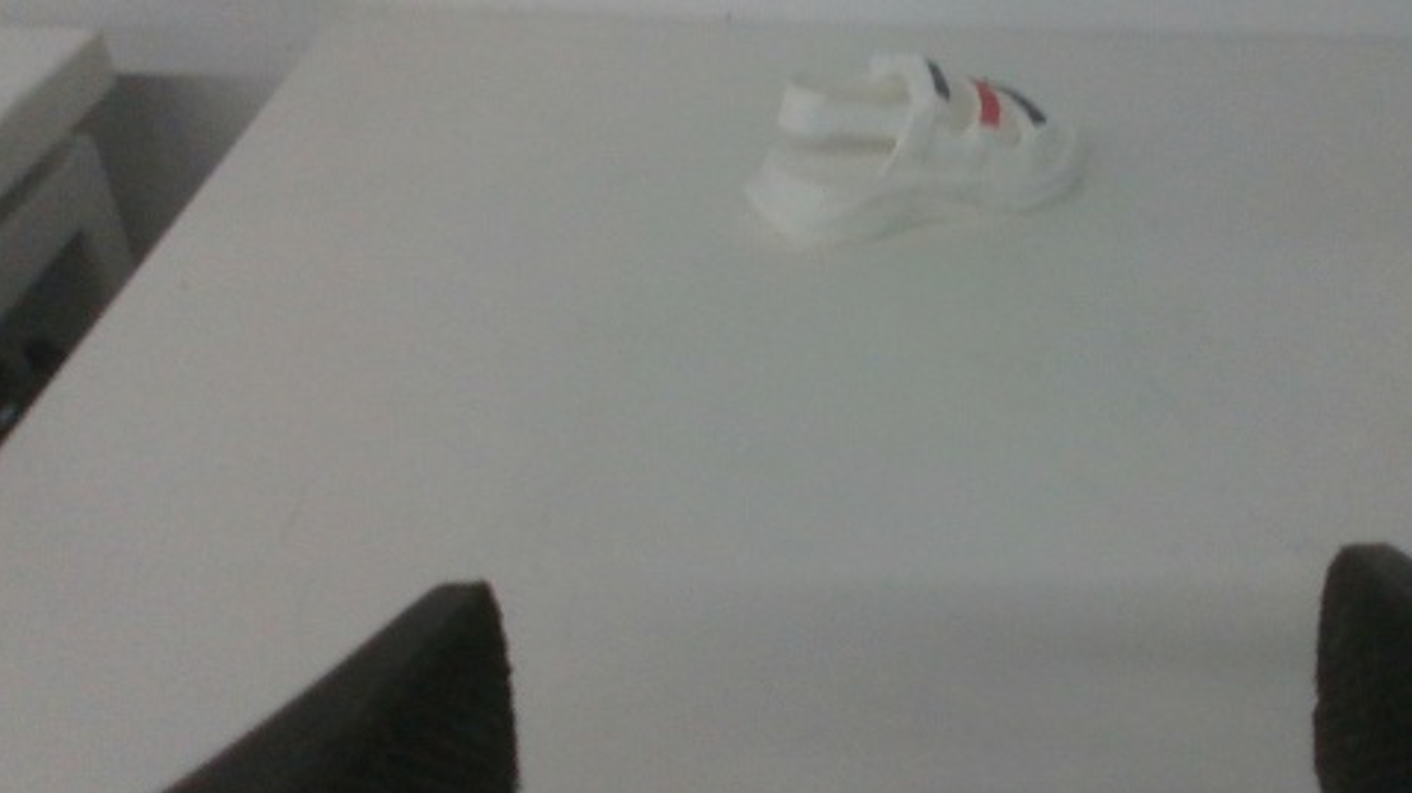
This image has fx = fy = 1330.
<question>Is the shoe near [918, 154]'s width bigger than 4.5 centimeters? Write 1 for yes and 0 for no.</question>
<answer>1</answer>
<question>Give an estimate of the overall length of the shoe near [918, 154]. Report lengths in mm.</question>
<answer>Looks like 105 millimeters.</answer>
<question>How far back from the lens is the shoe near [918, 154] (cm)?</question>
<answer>46.2 centimeters, roughly.</answer>
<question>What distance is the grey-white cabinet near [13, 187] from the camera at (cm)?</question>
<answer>Depth: 53.6 centimeters.</answer>
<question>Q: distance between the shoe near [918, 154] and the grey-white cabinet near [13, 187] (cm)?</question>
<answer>They're about 36.9 centimeters apart.</answer>
